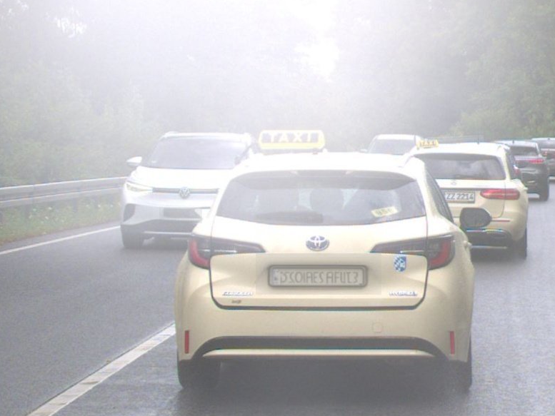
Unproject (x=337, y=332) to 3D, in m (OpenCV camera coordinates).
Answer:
(0.33, 0.68, 13.43)

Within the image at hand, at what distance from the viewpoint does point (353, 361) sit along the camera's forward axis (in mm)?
13419

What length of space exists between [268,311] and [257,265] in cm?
26

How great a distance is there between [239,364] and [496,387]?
2144 millimetres

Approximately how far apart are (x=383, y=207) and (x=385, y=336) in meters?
1.12

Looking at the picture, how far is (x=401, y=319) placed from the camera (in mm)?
13411

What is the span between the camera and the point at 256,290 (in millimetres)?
13521

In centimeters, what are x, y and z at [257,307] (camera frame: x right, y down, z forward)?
(-11, 54, 1350)

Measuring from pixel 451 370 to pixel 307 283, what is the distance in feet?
3.09

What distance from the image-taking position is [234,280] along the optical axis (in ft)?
44.5

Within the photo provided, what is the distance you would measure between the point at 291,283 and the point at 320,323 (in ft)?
0.93

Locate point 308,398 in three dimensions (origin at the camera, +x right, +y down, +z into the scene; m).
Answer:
(0.18, 1.08, 13.97)

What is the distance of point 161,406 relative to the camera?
14030 millimetres

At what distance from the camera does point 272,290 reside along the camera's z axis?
13.5 meters

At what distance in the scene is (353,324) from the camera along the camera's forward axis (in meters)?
13.4

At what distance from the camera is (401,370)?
13.6 m

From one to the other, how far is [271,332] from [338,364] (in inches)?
15.9

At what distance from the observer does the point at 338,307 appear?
43.6 ft
